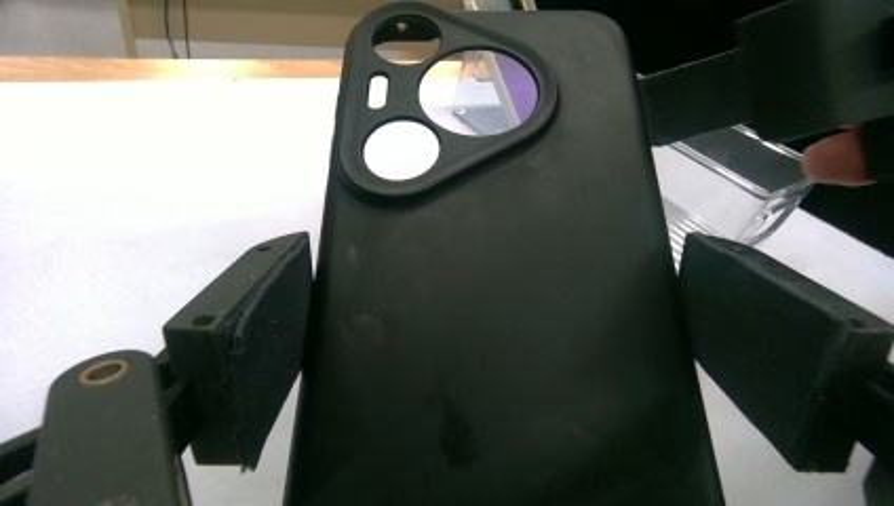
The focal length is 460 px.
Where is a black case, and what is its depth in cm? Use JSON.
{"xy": [500, 384], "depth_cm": 8.2}
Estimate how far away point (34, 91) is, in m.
0.29
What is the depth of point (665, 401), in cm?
8.1
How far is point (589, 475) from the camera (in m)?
0.08
